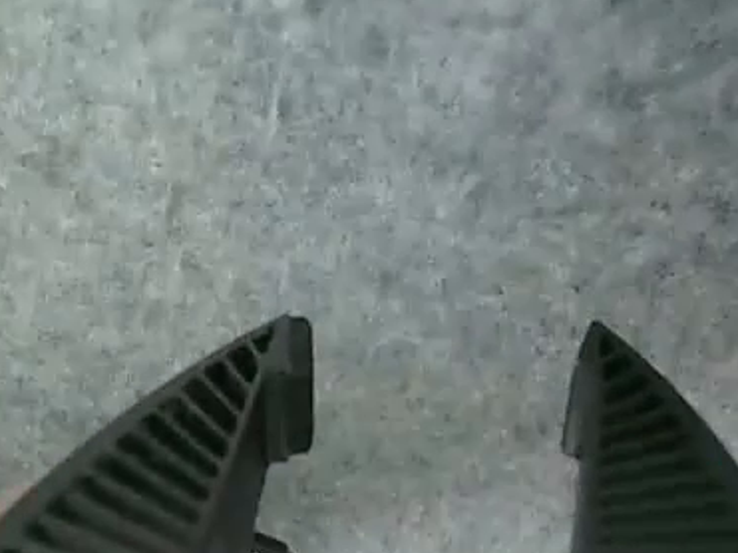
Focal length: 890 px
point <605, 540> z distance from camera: 90 millimetres.
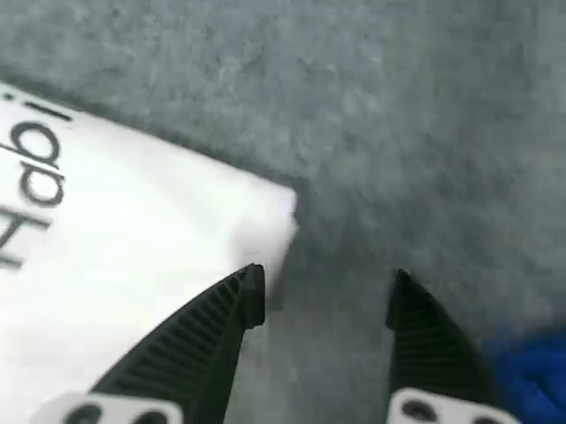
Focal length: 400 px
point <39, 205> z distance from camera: 124 millimetres.
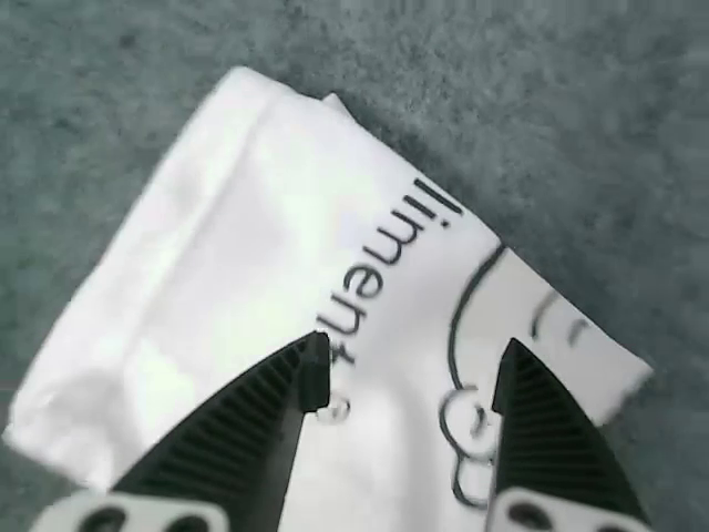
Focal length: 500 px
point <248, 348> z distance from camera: 178 millimetres.
